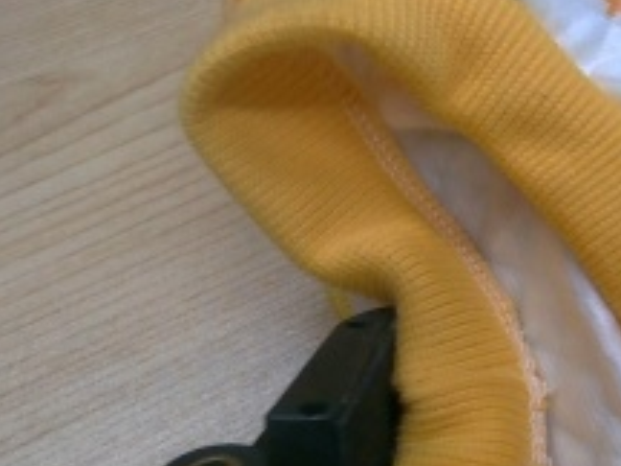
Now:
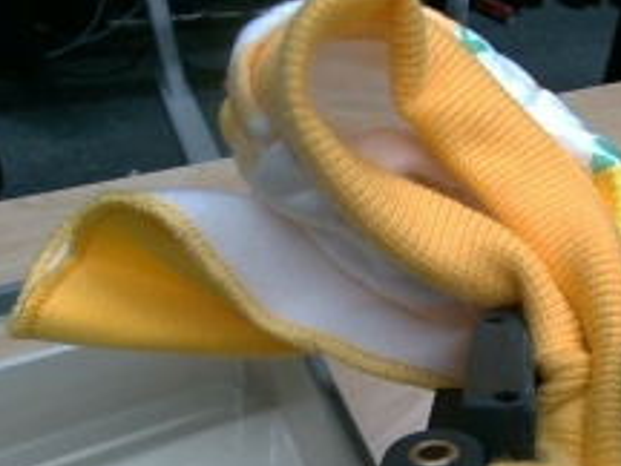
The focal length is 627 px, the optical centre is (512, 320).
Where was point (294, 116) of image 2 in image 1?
moved
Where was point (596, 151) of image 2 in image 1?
moved
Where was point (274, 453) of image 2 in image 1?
out of view
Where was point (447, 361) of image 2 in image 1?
moved
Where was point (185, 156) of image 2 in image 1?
out of view
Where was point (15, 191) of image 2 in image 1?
out of view
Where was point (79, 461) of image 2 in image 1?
out of view
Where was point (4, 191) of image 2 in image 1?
out of view
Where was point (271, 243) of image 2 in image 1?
out of view
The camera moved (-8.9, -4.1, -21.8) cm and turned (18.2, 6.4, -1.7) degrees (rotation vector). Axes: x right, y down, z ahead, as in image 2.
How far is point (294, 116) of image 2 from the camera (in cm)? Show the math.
In image 1: it moved, so can't triangulate
Estimated depth ~ 9.2 cm
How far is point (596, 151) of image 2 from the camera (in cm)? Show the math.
In image 1: it moved, so can't triangulate
Estimated depth ~ 14.9 cm
